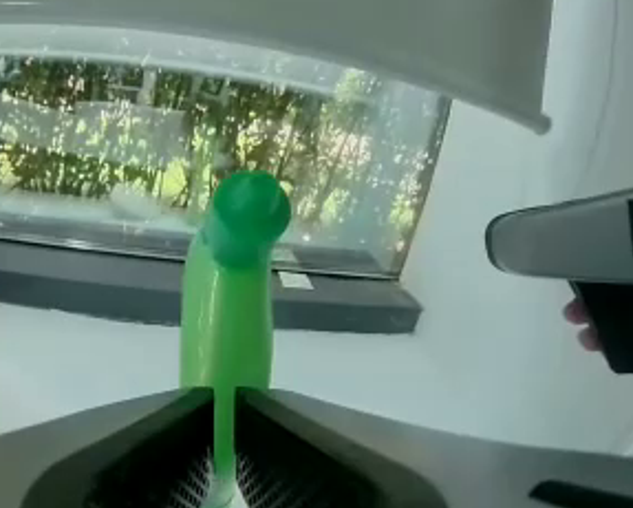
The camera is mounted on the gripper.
[request] From this vantage point, how far off is the surface at column 519, row 175? Round it. Use a full sentence.
[reply] The surface at column 519, row 175 appears at a camera distance of 37 cm.
[request] Which is the closer of the two, the bottle near column 232, row 297 or the surface at column 115, row 339? Use a full sentence.
[reply] Between the bottle near column 232, row 297 and the surface at column 115, row 339, the one more in the foreground is the bottle near column 232, row 297.
[request] Between the surface at column 526, row 166 and the surface at column 475, row 186, what's closest to the camera? Use a full sentence.
[reply] From the camera's viewpoint, the closer of the surface at column 526, row 166 and the surface at column 475, row 186 is the surface at column 526, row 166.
[request] Camera-to-surface at column 93, row 327 range? Round it. Use a full sentence.
[reply] In camera coordinates, the surface at column 93, row 327 has a depth of 32 cm.
[request] Depth-wise, the surface at column 492, row 29 or the surface at column 80, row 334: which comes first? Use a full sentence.
[reply] Of the surface at column 492, row 29 and the surface at column 80, row 334, the camera is closer to the surface at column 492, row 29.
[request] Distance of the bottle near column 232, row 297 relative to the surface at column 80, row 334? Round it. Use a full sentence.
[reply] The estimated distance from the bottle near column 232, row 297 to the surface at column 80, row 334 is 31 cm.
[request] Please estimate how far the surface at column 93, row 327 lies from the surface at column 475, row 186. Round it. Use a full sentence.
[reply] The surface at column 93, row 327 and the surface at column 475, row 186 sit about 50 cm from each other.
